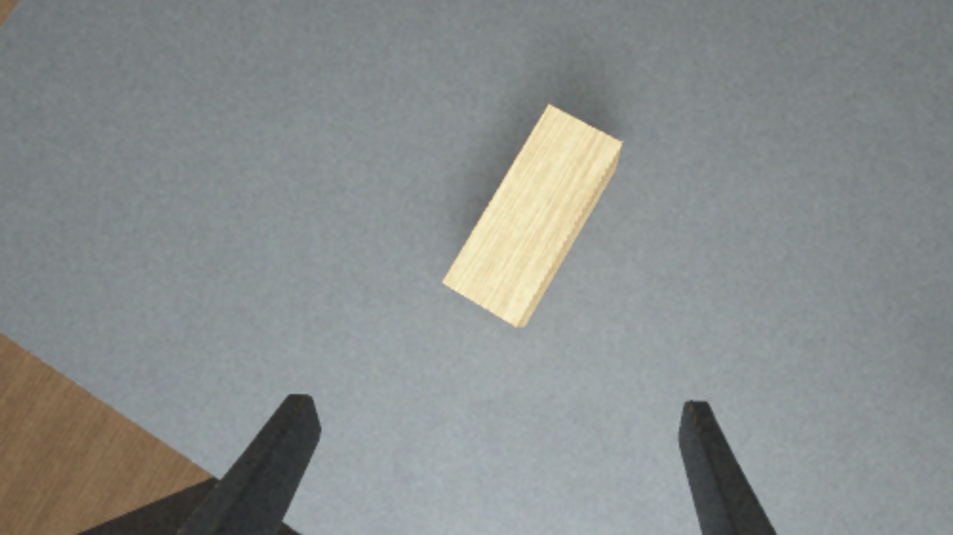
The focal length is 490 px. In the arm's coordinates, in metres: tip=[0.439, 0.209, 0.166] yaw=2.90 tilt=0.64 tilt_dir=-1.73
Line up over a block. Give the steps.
Block: pixel (535, 216)
Where the gripper would land if lowered vertically: (537, 369)
Offset right in the picture ≈ 0.002 m
Offset up in the picture ≈ 0.064 m
Picture right, in the arm's axes = (cos(yaw), sin(yaw)) = (cos(2.90), sin(2.90)) = (-0.971, 0.239)
Picture up, in the arm's axes = (-sin(yaw), cos(yaw)) = (-0.239, -0.971)
Move = offset right × picture right + offset up × picture up = 0.002 × (-0.971, 0.239) + 0.064 × (-0.239, -0.971) = (-0.017, -0.062) m
Target = tip + move = (0.439, 0.209) + (-0.017, -0.062) = (0.422, 0.147) m
Distance to move = √((-0.017)² + (-0.062)²) = 0.064 m
Lined up to begin with (within 0.02 m)? 0.064 ≥ 0.02, so no
